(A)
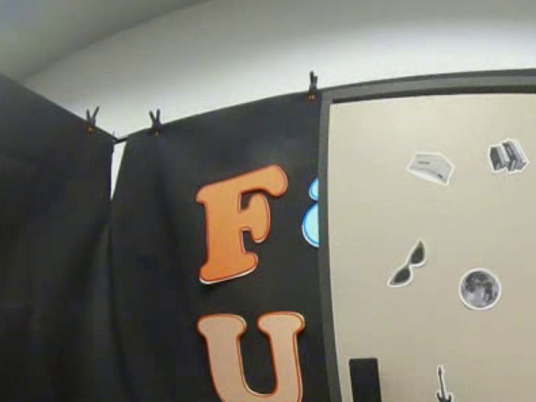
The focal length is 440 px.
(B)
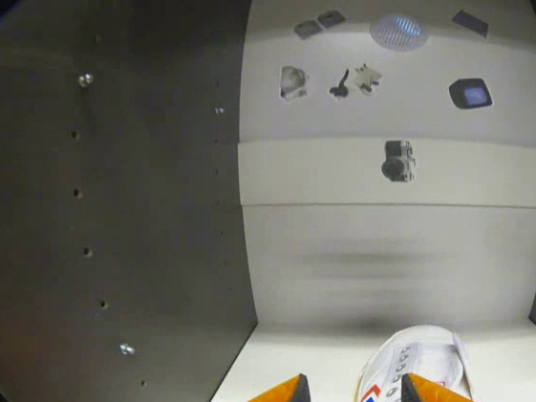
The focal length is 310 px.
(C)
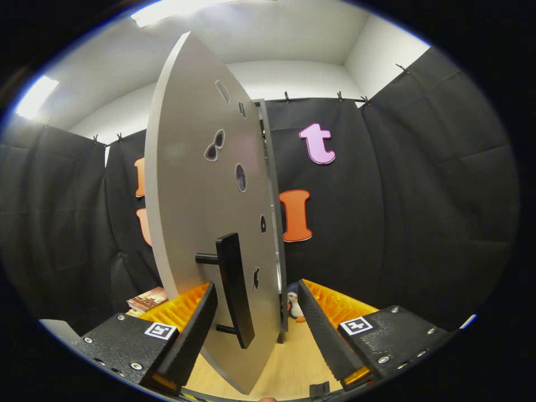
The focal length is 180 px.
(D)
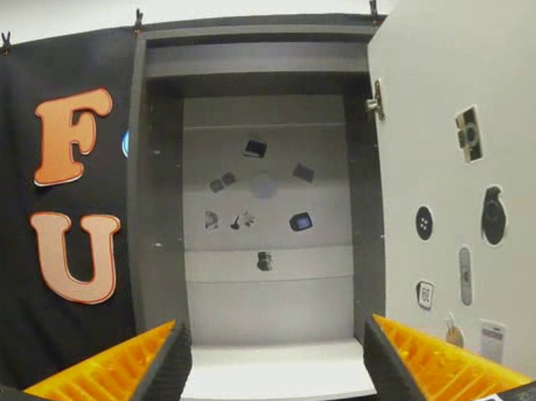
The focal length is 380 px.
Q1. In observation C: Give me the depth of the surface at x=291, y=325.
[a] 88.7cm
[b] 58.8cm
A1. [b] 58.8cm

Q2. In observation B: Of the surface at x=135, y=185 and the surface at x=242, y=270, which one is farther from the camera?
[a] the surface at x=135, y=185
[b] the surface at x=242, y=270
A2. [b] the surface at x=242, y=270

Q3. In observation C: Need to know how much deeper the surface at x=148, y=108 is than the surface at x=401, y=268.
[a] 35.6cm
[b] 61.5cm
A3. [a] 35.6cm

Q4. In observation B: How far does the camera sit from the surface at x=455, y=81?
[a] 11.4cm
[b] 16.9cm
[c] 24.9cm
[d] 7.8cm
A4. [c] 24.9cm

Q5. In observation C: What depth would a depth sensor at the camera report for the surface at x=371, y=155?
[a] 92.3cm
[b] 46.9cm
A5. [a] 92.3cm

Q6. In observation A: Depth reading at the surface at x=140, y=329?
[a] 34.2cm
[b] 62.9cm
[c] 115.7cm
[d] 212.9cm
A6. [c] 115.7cm

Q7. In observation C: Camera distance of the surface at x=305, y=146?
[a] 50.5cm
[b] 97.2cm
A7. [b] 97.2cm

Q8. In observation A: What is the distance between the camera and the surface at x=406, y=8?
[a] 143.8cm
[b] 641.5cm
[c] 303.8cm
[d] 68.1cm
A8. [a] 143.8cm

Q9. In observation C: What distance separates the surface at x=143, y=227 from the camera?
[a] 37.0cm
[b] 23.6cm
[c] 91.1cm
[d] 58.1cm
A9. [c] 91.1cm

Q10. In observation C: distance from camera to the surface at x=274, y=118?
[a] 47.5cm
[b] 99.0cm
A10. [b] 99.0cm

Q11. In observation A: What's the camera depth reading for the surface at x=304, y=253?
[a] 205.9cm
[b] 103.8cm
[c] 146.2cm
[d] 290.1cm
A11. [b] 103.8cm

